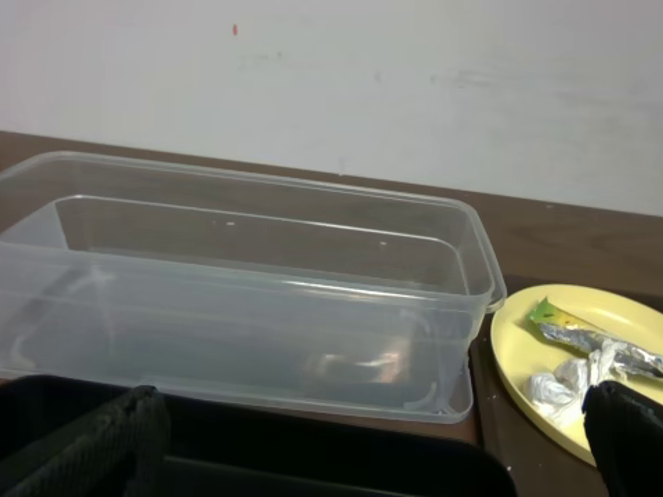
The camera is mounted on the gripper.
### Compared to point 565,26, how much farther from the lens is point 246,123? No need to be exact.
11 cm.

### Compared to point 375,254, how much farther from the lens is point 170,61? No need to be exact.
19 cm.

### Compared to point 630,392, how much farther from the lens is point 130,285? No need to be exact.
17 cm.

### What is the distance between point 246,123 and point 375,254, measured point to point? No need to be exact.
31 cm.

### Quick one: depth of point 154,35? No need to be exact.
54 cm.

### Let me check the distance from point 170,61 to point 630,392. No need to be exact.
59 cm.

